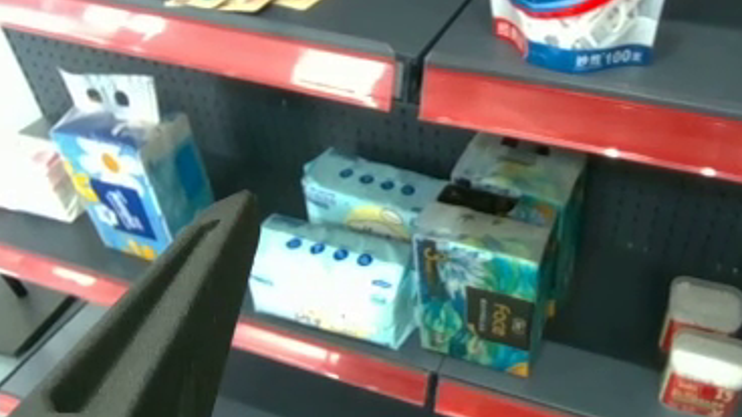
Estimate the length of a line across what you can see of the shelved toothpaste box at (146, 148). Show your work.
True size ≈ 16.5 cm
Edge pixels: (72, 182), (188, 129)
Size in pixels = sqrt((188 - 72)^2 + (182 - 129)^2) = 128 px
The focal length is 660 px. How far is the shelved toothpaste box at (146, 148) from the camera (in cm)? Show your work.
Depth = focal length * true size / size in pixels = 660 * 16.5 / 128 = 85.1 cm
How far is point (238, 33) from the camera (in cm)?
53.7
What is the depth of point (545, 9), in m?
0.462
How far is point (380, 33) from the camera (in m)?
0.523
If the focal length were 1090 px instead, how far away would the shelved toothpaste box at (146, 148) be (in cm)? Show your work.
Depth = focal length * true size / size in pixels = 1090 * 16.5 / 128 = 140.5 cm
